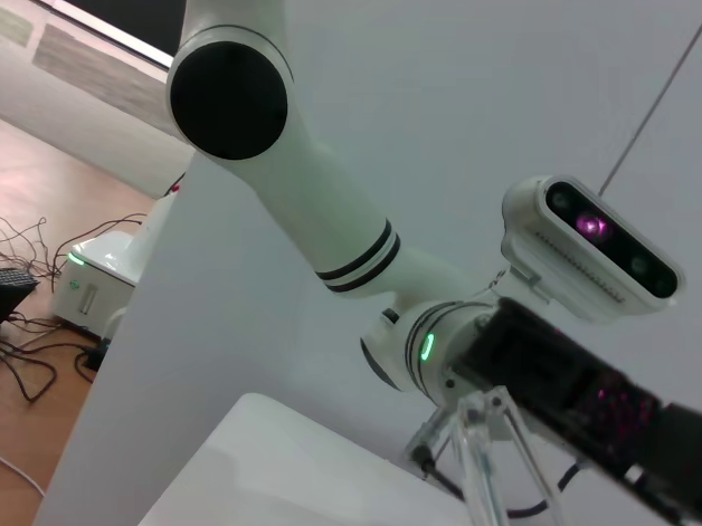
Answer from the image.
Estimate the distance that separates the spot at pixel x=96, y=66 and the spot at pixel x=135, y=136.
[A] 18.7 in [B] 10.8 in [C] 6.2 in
A
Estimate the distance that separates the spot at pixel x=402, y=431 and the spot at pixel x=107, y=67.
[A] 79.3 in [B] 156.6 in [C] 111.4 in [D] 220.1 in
C
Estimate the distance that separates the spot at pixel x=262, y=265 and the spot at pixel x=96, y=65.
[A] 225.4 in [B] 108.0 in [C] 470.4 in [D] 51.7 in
B
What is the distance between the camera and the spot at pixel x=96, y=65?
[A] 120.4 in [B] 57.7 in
A
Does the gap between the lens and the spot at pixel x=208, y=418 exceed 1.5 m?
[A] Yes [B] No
B
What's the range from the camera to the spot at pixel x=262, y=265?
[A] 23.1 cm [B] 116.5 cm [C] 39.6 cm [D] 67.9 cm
D
